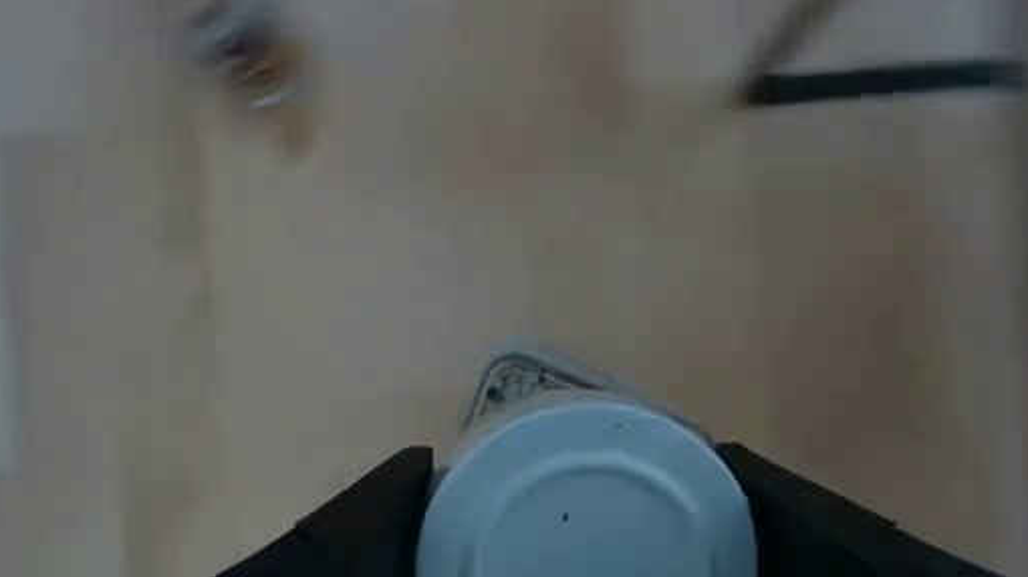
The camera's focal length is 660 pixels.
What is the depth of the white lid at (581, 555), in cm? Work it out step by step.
Physical size ≈ 4.3 cm
Edges: (418, 555), (754, 555)
Size in pixels = 754 - 418 = 336 px
Depth = focal length × physical size / size in pixels = 660 × 4.3 / 336 = 8.4 cm
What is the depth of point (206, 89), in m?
0.264
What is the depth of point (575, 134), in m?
0.260
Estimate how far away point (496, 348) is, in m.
0.259
